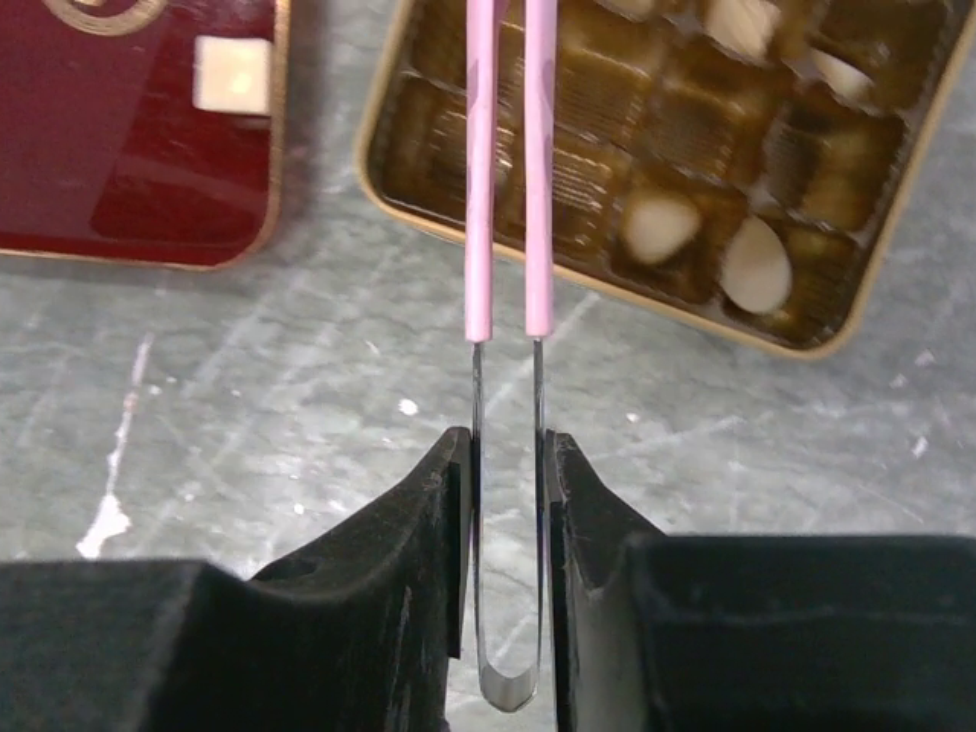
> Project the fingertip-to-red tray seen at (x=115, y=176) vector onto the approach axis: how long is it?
Approx. 15.4 centimetres.
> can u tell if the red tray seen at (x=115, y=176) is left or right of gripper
Left.
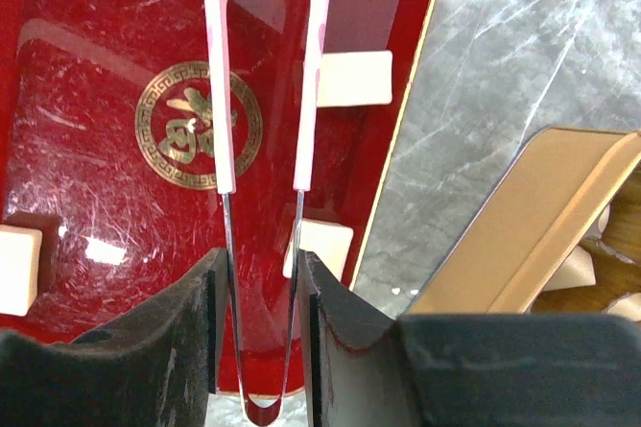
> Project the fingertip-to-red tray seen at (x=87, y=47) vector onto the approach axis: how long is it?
Approx. 7.8 centimetres.
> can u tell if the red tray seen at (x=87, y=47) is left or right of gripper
Left.
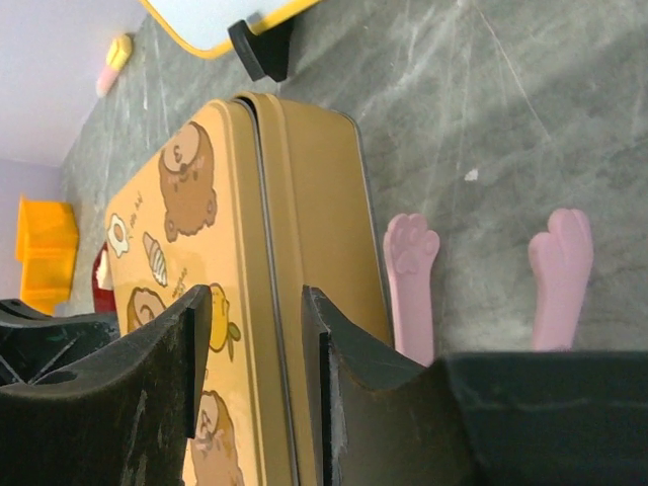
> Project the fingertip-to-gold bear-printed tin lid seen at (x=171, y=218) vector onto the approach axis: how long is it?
Approx. 6.0 centimetres.
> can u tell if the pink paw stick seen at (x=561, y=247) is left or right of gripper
Right.
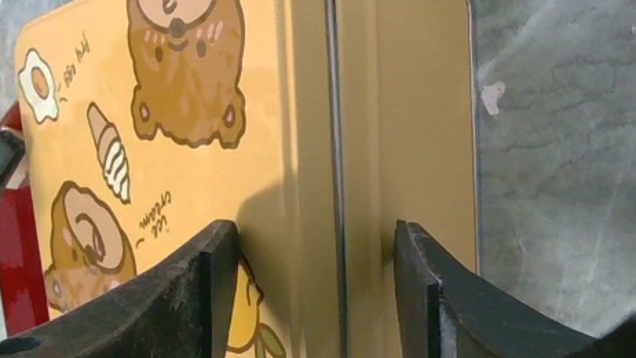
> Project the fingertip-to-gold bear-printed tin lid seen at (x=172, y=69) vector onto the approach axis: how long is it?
Approx. 4.4 centimetres.
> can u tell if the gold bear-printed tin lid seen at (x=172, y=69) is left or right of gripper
Left.
